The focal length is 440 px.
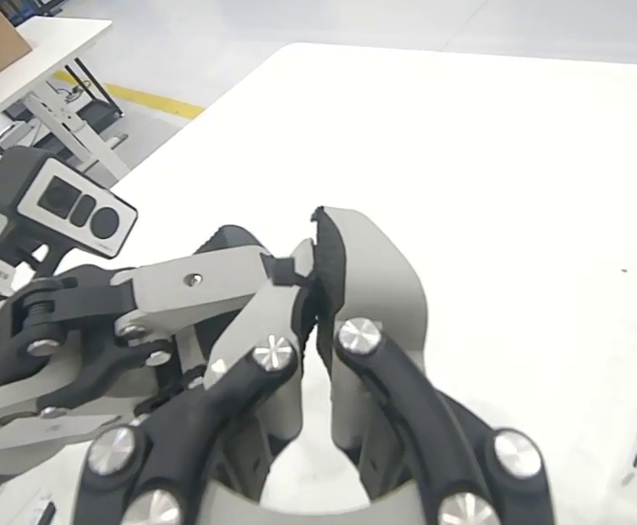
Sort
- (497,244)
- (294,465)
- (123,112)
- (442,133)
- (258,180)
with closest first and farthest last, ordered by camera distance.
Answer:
(294,465) < (497,244) < (442,133) < (258,180) < (123,112)

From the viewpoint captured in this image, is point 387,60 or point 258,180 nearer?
point 258,180

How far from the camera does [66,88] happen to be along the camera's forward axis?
266.2 cm

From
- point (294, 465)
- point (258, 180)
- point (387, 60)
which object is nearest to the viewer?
point (294, 465)

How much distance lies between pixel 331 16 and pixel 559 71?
2030 millimetres

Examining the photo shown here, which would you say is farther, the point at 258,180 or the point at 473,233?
the point at 258,180

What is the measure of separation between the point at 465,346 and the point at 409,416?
217mm

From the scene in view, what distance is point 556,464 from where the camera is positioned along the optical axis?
0.22 metres

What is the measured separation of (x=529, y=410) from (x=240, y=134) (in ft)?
1.46

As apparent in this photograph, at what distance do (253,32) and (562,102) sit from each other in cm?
236.6

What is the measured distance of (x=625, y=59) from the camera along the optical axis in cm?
126.3

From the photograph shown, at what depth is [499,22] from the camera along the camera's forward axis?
1591 mm

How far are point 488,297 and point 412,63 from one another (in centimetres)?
33.6

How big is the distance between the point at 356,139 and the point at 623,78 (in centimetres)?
25.0

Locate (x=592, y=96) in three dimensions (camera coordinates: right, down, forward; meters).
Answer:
(0.249, -0.151, 0.362)

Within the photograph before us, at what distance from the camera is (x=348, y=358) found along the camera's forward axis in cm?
8.9

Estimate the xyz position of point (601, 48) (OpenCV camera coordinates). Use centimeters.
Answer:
(94.8, -71.6, 132.6)

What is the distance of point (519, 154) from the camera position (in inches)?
13.94

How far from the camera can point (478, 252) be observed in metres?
0.31

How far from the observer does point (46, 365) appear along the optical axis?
0.480 ft

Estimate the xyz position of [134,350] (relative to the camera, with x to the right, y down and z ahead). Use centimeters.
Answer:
(-6.5, 3.1, 14.9)

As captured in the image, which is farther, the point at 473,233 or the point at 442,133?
the point at 442,133

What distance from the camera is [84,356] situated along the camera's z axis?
0.487ft
